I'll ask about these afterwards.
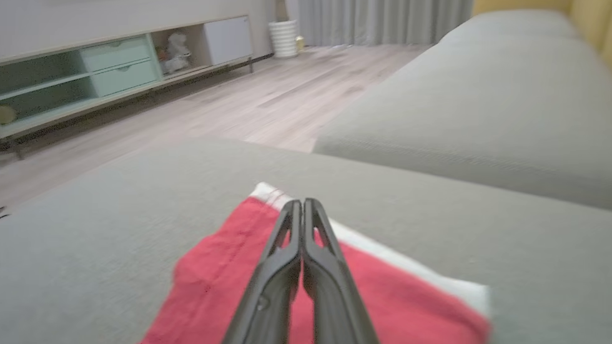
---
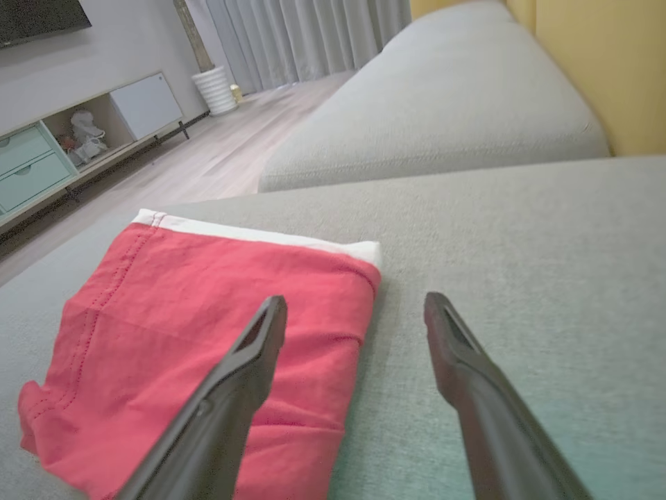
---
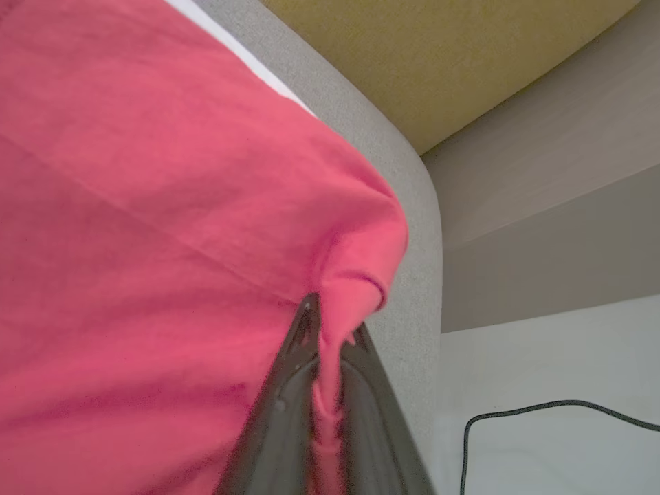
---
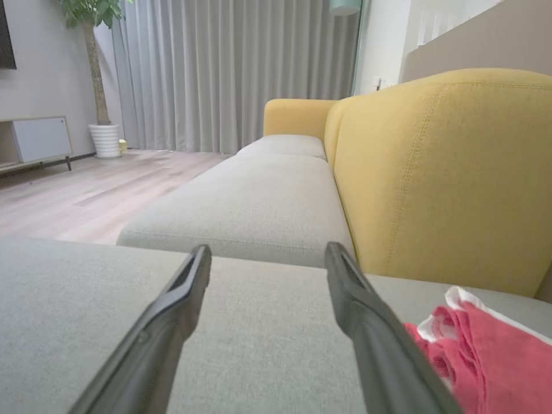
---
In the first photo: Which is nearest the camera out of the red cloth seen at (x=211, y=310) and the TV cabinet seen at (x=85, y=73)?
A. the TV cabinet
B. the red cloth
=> B. the red cloth
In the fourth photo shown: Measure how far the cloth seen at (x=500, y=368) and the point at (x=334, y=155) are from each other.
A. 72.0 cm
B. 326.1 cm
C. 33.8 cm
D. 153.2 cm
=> D. 153.2 cm
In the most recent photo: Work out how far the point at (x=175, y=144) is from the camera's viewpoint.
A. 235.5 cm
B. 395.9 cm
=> B. 395.9 cm
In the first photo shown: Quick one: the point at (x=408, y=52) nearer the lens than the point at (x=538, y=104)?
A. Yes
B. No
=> B. No
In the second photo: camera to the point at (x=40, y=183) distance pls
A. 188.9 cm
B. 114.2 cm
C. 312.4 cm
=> A. 188.9 cm
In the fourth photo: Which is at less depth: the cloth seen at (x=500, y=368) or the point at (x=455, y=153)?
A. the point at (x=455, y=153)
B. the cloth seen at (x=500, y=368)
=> B. the cloth seen at (x=500, y=368)
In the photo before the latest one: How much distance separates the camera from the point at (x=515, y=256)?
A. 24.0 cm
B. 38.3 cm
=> B. 38.3 cm
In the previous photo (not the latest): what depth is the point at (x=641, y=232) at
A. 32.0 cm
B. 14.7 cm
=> A. 32.0 cm
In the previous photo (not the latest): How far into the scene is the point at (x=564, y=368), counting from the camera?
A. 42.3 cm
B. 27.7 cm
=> A. 42.3 cm
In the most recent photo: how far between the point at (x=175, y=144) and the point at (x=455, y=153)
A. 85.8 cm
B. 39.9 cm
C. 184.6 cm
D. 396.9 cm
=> D. 396.9 cm
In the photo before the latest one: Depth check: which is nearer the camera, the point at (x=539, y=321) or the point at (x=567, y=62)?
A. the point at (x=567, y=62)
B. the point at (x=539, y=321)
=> A. the point at (x=567, y=62)
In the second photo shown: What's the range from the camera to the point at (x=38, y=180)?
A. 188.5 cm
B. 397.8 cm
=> A. 188.5 cm
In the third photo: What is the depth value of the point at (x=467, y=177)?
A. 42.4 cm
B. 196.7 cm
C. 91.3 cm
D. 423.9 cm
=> A. 42.4 cm
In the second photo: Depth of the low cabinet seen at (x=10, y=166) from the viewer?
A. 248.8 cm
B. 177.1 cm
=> B. 177.1 cm
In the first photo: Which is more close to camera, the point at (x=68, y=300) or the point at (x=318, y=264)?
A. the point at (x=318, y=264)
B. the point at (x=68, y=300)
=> A. the point at (x=318, y=264)
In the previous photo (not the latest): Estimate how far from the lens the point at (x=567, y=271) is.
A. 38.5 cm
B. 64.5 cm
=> A. 38.5 cm
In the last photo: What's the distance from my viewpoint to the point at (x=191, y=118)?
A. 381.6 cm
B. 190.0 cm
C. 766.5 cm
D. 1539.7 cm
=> A. 381.6 cm
